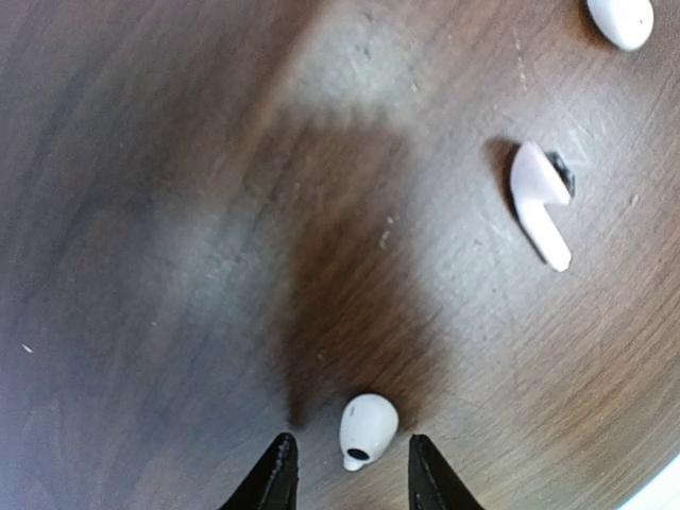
From where the picture was taken, the stemmed white earbud at pixel (541,203) is about 69 mm away.
The distance from the camera to point (507,283) comes out to 82 mm.
Comparing point (198,140) and point (296,460), the more distant object is point (296,460).
Of point (398,34) and point (288,408), the camera is farther from point (288,408).
The small white earbud at pixel (369,428) is at a depth of 85 mm.
